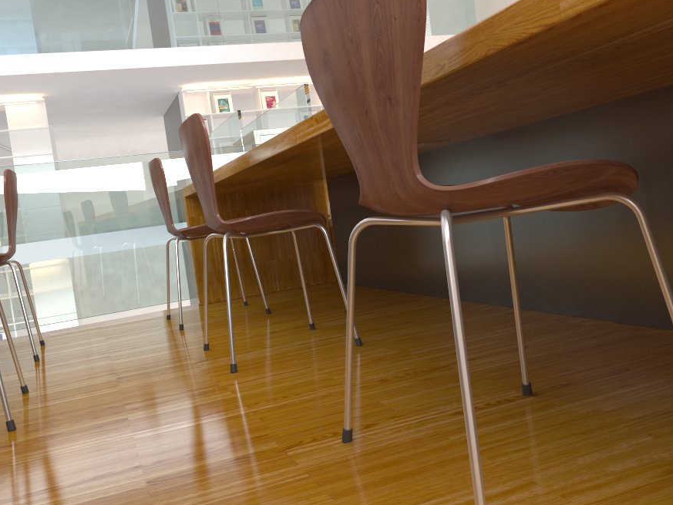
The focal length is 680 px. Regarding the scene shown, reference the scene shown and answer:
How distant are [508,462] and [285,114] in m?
3.46

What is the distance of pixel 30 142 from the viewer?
853 cm

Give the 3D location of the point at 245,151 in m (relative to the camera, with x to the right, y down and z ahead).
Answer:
(-0.49, -0.54, 3.66)

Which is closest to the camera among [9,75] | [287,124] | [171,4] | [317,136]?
[317,136]

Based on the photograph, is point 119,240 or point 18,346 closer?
point 18,346

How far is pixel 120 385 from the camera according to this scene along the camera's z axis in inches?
71.6

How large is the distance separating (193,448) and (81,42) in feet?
24.7

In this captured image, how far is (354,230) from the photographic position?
3.53ft

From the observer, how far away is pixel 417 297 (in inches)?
107

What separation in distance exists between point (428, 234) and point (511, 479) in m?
1.77

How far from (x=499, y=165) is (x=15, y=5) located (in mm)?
7141

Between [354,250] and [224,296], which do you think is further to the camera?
[224,296]

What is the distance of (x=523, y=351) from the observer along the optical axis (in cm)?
125

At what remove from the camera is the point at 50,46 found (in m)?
7.60

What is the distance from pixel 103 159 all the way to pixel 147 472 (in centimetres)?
251

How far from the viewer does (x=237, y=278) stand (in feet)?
11.7

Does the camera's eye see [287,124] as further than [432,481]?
Yes

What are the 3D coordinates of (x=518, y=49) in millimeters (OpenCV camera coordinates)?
(235, -262, 882)

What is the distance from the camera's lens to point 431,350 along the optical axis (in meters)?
1.74

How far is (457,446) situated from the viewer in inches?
41.7

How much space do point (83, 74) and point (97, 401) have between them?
6955 millimetres

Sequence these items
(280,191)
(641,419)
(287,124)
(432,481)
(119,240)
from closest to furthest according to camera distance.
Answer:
(432,481) → (641,419) → (119,240) → (280,191) → (287,124)

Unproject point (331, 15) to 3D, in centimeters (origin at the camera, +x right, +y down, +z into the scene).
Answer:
(-1, -32, 92)
